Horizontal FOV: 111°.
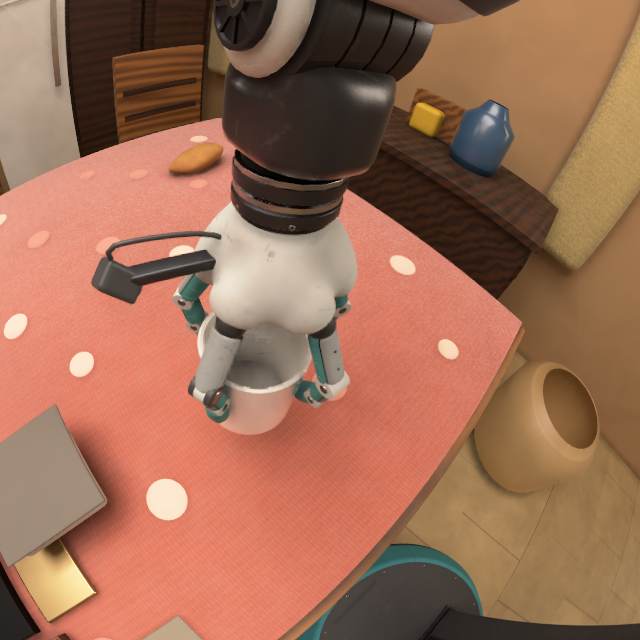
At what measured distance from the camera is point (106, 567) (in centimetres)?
24.2

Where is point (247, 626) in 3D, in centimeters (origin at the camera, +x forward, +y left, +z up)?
(24.2, 7.9, -33.3)

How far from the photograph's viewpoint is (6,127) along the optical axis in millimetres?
1112

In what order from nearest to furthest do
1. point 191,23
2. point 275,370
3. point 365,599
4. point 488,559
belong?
1. point 275,370
2. point 365,599
3. point 488,559
4. point 191,23

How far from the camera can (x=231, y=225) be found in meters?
0.16

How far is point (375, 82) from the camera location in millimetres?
101

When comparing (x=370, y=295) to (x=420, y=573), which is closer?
(x=370, y=295)

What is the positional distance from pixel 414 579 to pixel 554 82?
185.1cm

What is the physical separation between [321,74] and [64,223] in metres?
0.72

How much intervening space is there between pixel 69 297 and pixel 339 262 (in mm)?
503

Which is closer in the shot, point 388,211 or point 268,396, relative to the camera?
point 268,396

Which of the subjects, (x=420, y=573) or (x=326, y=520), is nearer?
(x=326, y=520)

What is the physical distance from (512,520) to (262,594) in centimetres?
131.9

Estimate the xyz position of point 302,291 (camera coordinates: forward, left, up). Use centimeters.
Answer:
(16.7, 0.9, 1.5)

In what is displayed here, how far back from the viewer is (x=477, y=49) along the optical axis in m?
1.00

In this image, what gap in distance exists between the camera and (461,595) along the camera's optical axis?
2.184 ft

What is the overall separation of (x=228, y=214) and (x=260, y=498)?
1.043ft

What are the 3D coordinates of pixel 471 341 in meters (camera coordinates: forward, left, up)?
(0.559, -0.277, -0.039)

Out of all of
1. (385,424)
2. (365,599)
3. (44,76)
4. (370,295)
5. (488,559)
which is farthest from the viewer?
(44,76)

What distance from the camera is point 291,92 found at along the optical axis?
0.09m

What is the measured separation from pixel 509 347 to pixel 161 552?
2.157 feet

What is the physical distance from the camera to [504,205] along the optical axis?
0.87m

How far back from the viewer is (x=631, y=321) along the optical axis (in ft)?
3.53
